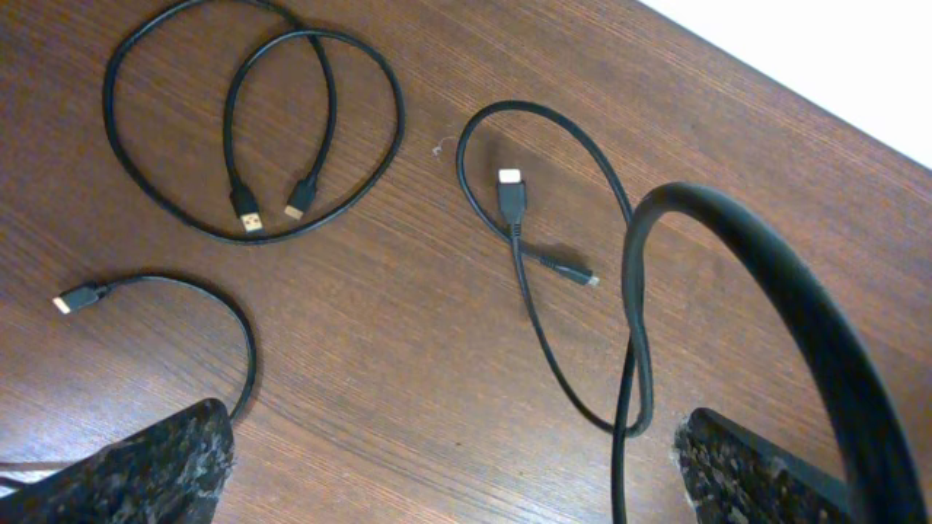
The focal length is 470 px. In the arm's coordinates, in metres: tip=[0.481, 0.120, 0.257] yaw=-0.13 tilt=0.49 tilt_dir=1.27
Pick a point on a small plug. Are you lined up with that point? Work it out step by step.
Small plug: pixel (241, 195)
Going straight down, the gripper lands at: (433, 315)
Offset right in the picture ≈ -0.143 m
Offset up in the picture ≈ 0.089 m
Picture right, in the arm's axes = (cos(yaw), sin(yaw)) = (cos(-0.13), sin(-0.13)) = (0.992, -0.130)
Picture up, in the arm's axes = (-sin(yaw), cos(yaw)) = (0.130, 0.992)
Move = offset right * picture right + offset up * picture up = -0.143 * (0.992, -0.130) + 0.089 * (0.130, 0.992) = (-0.130, 0.107) m
Goal = tip + move = (0.481, 0.120) + (-0.130, 0.107) = (0.351, 0.227) m
Length of the move = sqrt((-0.130)^2 + 0.107^2) = 0.168 m
Lined up (within 0.02 m)? 0.168 >= 0.02, so no
